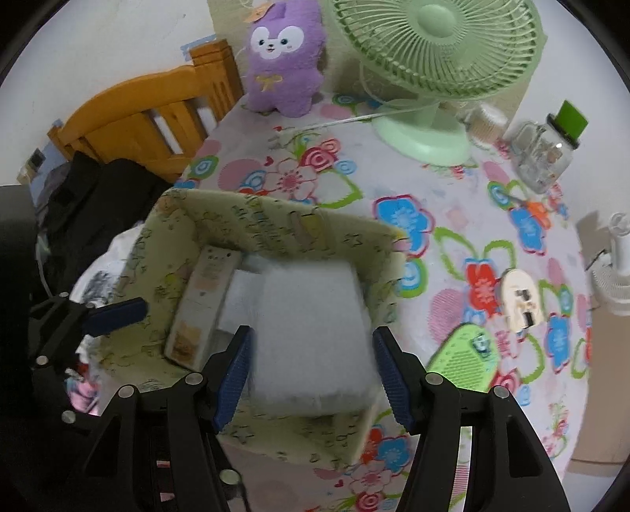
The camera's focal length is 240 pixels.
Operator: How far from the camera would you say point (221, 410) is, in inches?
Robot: Close to 2.7 inches.
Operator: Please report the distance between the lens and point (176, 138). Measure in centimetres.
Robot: It's roughly 51.6 centimetres from the lens.
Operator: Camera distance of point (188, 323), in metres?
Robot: The depth is 0.199 metres.
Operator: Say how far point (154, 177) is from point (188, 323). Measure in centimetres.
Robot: The distance is about 72.5 centimetres.
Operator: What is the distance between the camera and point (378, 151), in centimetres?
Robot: Depth: 30.6 centimetres.
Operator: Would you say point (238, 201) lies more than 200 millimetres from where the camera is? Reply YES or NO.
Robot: NO
